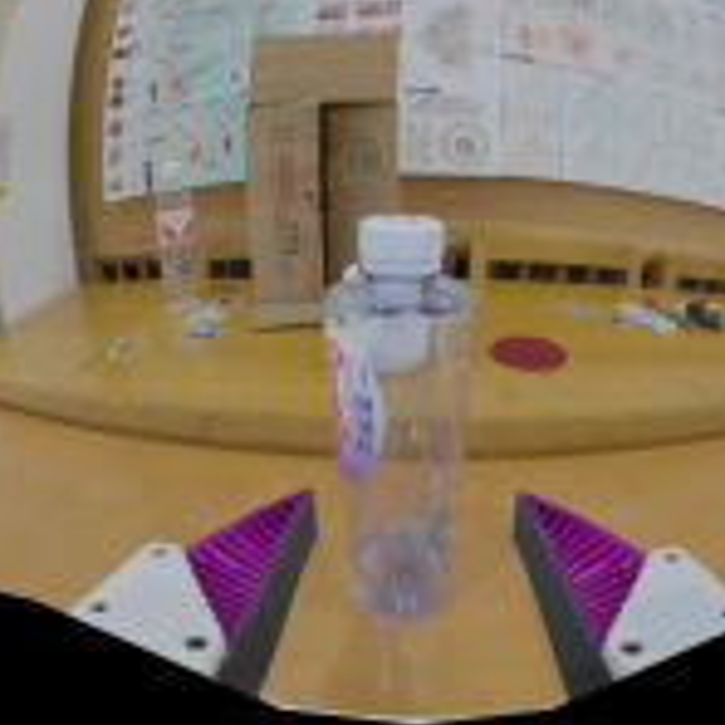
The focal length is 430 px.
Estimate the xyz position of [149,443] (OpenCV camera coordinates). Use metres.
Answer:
(-0.226, 0.086, 0.405)

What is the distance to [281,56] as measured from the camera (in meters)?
0.482

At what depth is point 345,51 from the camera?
0.489 m

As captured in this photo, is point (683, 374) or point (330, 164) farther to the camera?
point (330, 164)

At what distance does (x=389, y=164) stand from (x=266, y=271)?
0.241 meters

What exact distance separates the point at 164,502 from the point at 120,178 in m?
0.783

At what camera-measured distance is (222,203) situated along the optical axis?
2.615ft

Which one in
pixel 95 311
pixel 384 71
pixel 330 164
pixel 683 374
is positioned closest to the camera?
pixel 683 374

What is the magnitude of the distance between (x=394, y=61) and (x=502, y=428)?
515 millimetres

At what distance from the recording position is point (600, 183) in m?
0.680

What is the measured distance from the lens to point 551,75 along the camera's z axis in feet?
1.979

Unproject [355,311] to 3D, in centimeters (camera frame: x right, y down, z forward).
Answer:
(-0.3, -1.8, 15.4)

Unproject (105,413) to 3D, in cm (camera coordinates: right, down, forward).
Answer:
(-28.7, 6.0, 40.8)

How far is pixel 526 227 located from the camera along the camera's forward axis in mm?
751

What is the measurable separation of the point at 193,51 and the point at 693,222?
1136 mm

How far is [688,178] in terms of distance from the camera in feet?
2.088

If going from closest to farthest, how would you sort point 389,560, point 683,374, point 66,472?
point 389,560 < point 66,472 < point 683,374

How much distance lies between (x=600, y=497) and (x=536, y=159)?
62.4cm

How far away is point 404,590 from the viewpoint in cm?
21.8

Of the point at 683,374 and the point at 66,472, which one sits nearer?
the point at 66,472

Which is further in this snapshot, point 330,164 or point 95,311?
point 95,311

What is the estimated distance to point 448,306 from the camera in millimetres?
156

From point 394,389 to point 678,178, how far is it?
0.881 meters
